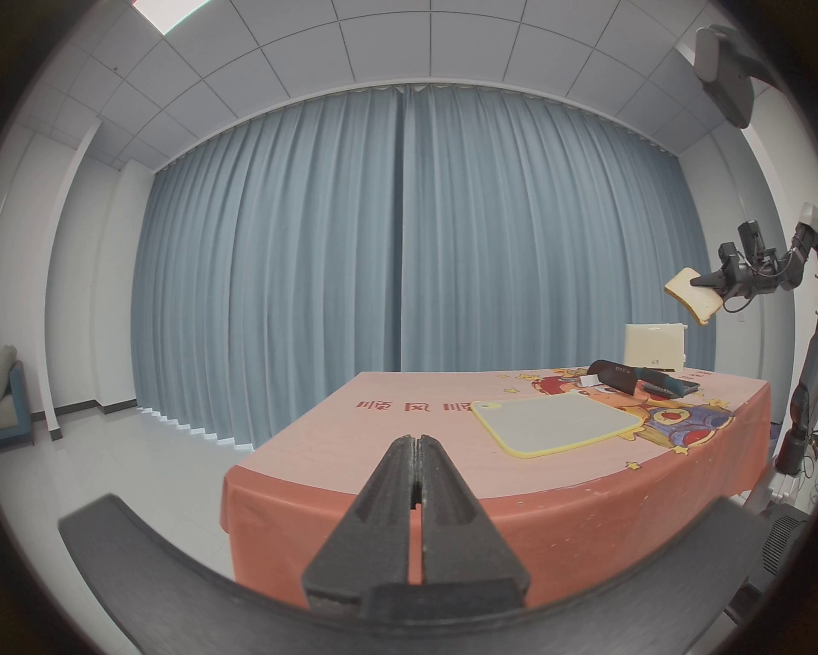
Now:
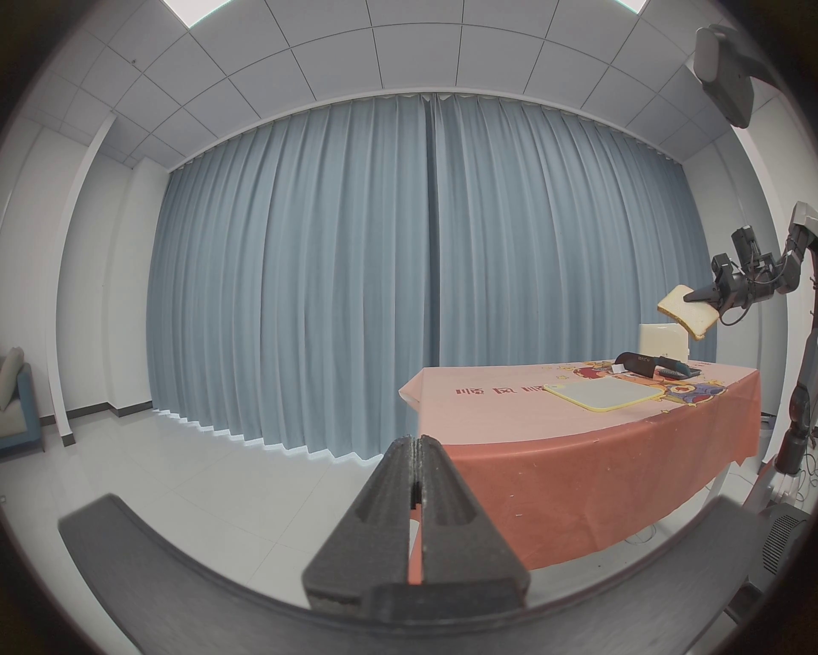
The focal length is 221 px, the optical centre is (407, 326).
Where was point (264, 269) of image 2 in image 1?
[233, 268]
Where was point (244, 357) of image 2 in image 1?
[215, 357]
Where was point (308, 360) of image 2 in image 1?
[272, 360]
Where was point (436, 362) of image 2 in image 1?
[396, 364]
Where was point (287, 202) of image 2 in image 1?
[256, 201]
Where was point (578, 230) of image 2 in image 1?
[560, 222]
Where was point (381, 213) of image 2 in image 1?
[345, 208]
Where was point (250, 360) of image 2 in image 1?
[219, 359]
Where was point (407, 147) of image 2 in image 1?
[376, 140]
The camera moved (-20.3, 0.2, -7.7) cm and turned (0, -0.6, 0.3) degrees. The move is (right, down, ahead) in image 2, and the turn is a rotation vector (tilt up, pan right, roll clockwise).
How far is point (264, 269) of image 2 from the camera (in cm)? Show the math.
Same point in image 1: (233, 268)
Lens distortion: too large to triangulate
Estimated depth ~ 136.9 cm
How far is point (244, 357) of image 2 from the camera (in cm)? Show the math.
Same point in image 1: (215, 357)
Lens distortion: too large to triangulate
Estimated depth ~ 139.2 cm
